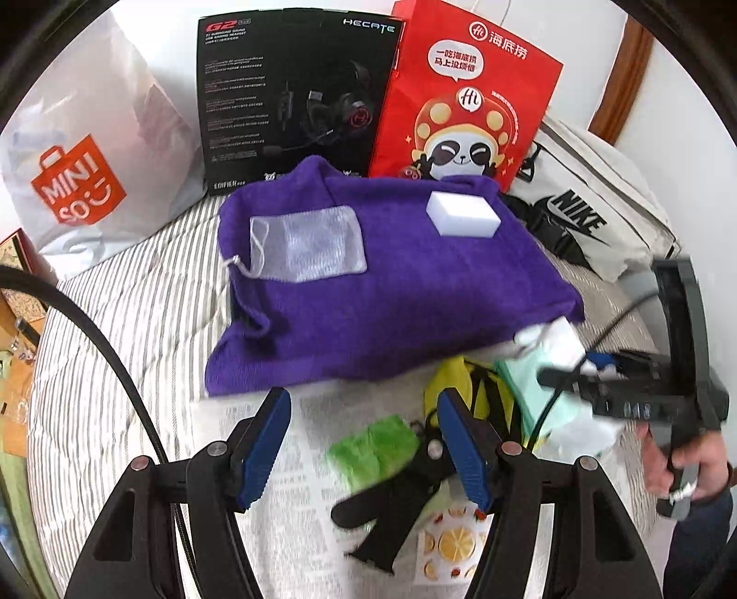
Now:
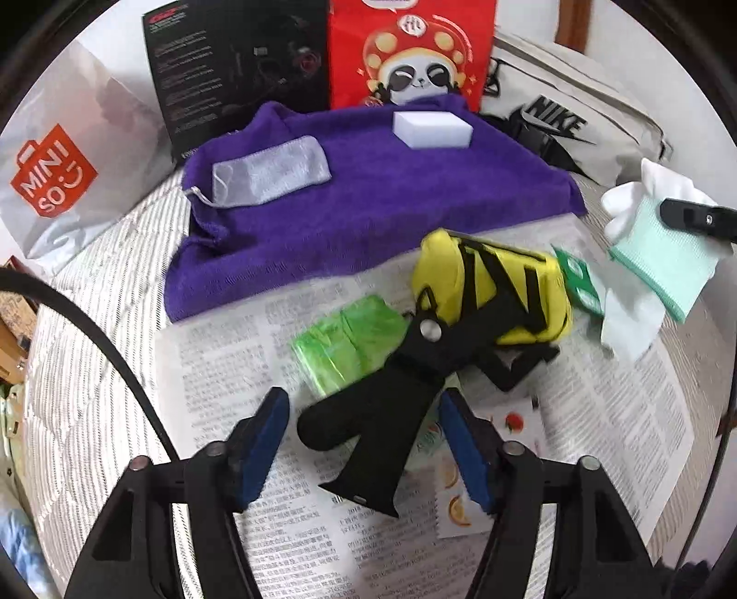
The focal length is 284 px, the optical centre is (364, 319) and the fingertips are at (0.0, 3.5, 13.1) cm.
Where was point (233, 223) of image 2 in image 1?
[269, 302]
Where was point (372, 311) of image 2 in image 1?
[393, 430]
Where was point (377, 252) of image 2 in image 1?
[401, 358]
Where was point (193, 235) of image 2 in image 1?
[237, 325]
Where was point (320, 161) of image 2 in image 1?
[357, 245]
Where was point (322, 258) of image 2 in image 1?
[352, 358]
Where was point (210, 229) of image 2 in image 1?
[252, 315]
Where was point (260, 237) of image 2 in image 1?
[295, 325]
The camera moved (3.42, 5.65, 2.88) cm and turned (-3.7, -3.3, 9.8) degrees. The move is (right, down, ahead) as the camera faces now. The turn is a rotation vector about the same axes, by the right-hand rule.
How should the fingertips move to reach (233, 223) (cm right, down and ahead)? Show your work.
Match in image 1: (269, 302)
Lens distortion: too large to triangulate
Depth ≈ 19.5 cm
Right of the camera ≈ -10.1 cm
Down from the camera ≈ -7.5 cm
Offset = (right, down, depth) - fingertips = (-10.1, -7.5, 19.5) - (0.0, 3.5, 13.1) = (-10.1, -11.0, 6.4) cm
Is that point where the fingertips would close? no
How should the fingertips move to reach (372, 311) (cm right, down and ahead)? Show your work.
Match in image 1: (393, 430)
Lens distortion: too large to triangulate
Depth ≈ 13.8 cm
Right of the camera = (x - centre x) · depth / focal length = (372 - 364) · 13.8 / 284 = 0.4 cm
Down from the camera = (y - centre y) · depth / focal length = (311 - 319) · 13.8 / 284 = -0.4 cm
Offset = (right, down, depth) - fingertips = (0.4, -0.4, 13.8) - (0.0, 3.5, 13.1) = (0.4, -3.9, 0.7) cm
Is that point where the fingertips would close? no
